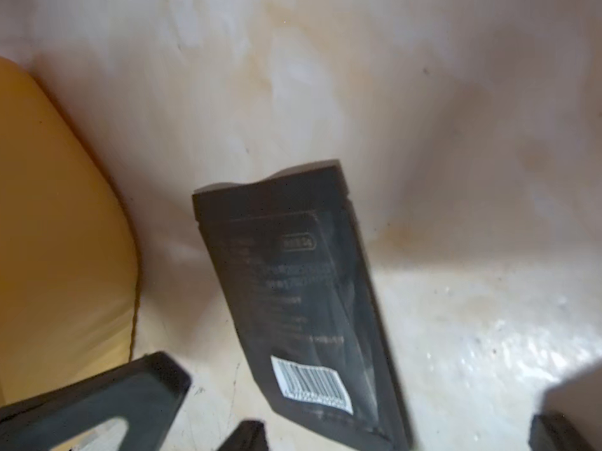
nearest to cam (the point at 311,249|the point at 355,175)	The point at 355,175
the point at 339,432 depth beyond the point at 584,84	3.6in
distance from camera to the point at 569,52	2.5in
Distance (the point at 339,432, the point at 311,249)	2.7in
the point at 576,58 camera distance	2.5in
